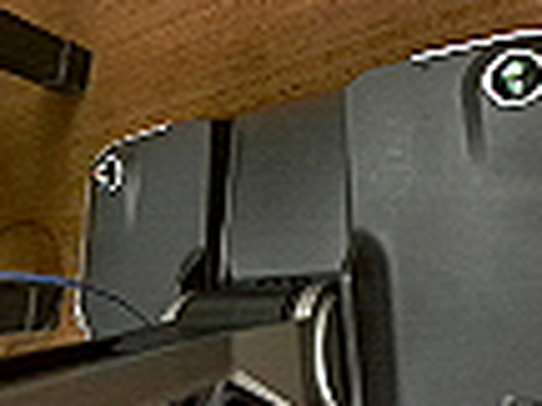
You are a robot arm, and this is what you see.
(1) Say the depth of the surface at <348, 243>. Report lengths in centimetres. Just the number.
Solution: 50
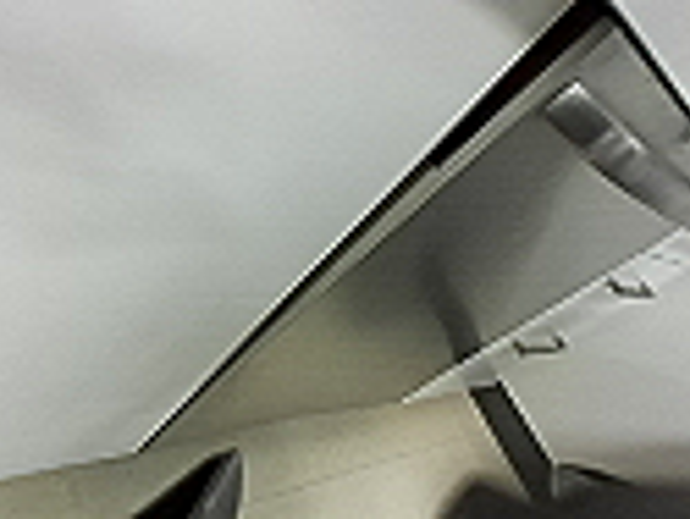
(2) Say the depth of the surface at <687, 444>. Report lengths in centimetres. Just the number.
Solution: 122
